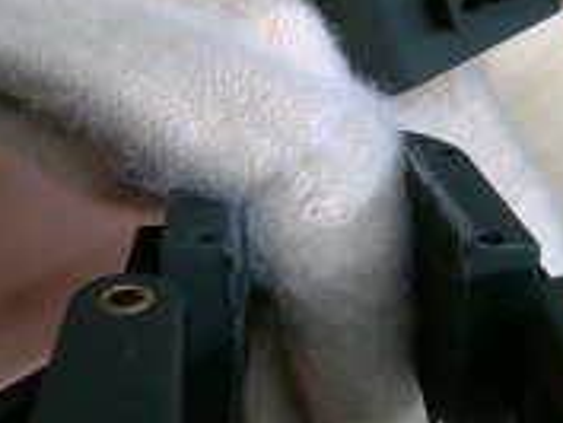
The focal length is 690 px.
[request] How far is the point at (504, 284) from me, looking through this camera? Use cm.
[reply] Close to 7.4 cm.
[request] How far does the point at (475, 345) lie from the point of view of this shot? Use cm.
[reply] 7.7 cm or so.
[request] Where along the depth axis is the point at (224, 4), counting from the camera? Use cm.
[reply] 10.3 cm or so.
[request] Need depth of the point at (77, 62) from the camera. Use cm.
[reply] Its depth is about 9.5 cm.
